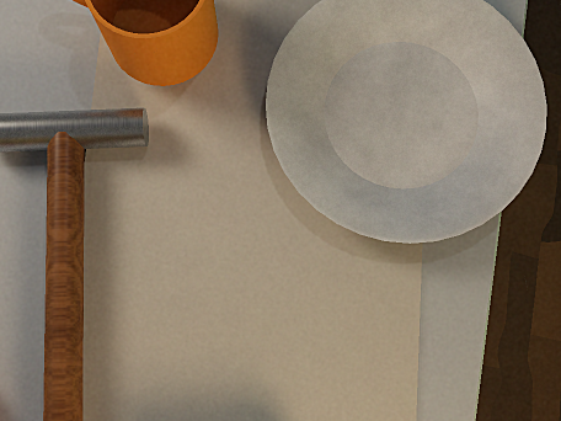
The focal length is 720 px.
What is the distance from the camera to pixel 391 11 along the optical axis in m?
0.523

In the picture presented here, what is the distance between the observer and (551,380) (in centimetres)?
107.6

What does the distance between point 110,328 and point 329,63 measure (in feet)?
0.786

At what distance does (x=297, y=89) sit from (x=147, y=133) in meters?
0.109

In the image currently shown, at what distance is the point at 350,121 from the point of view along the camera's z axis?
51.4 centimetres

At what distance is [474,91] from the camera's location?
0.520 m

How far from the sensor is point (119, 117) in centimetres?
48.9

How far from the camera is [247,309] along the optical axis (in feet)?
1.606

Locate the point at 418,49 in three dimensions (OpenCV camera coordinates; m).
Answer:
(0.099, -0.115, 0.526)

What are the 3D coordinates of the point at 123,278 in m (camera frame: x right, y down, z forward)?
(-0.107, 0.047, 0.493)

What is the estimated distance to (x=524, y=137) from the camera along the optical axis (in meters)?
0.499

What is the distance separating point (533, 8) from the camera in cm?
120.1

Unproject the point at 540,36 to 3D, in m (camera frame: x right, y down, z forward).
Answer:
(0.421, -0.282, 1.190)

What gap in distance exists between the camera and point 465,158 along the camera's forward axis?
1.672 ft
